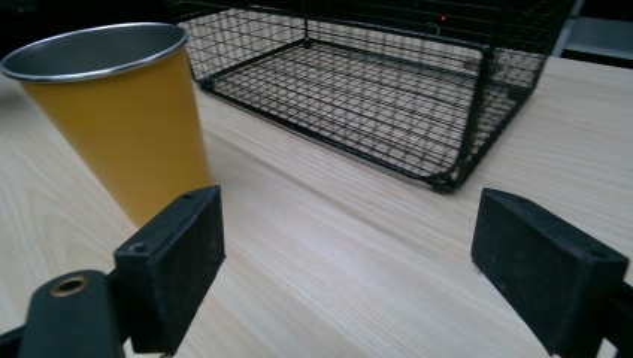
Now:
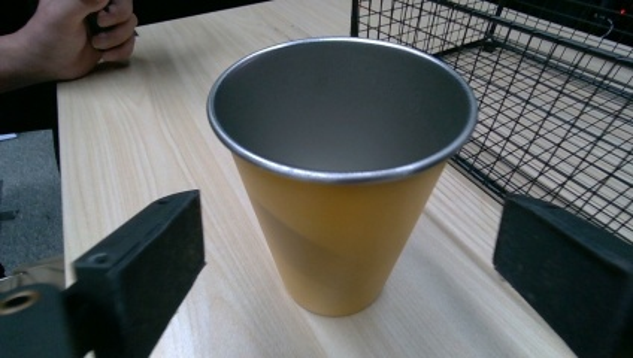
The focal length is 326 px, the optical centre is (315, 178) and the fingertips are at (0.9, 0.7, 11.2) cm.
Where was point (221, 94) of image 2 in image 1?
[14, 60]
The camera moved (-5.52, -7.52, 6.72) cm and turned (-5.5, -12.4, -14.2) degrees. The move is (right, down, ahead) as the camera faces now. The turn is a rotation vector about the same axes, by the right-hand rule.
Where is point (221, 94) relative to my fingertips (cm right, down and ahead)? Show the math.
Same point in image 1: (14, 60)
Lens distortion: small
Corrected for the turn = (14, 60) rotated by (5.5, 12.4, 14.2) degrees = (149, -12)
Parallax in y = -12 - 94 = -106 px
Pixels from centre = -12 - 178 = -190 px
Depth = (focal length · move down - pixels from centre · move ahead) / parallax = (326 · (-7.52) - (-190) · 6.72) / (-106) = (-2451.52 - (-1276.8)) / (-106) = -1174.72 / (-106) = 11.1 cm
Right of the camera = (x - centre x) · depth / focal length = (221 - 315) · 11.1 / 326 = -3.2 cm
Down from the camera = (y - centre y) · depth / focal length = (94 - 178) · 11.1 / 326 = -2.9 cm
Offset = (right, down, depth) - fingertips = (-3.2, -2.9, 11.1) - (0.9, 0.7, 11.2) = (-4.1, -3.6, -0.1) cm
Is that point where the fingertips would close? no
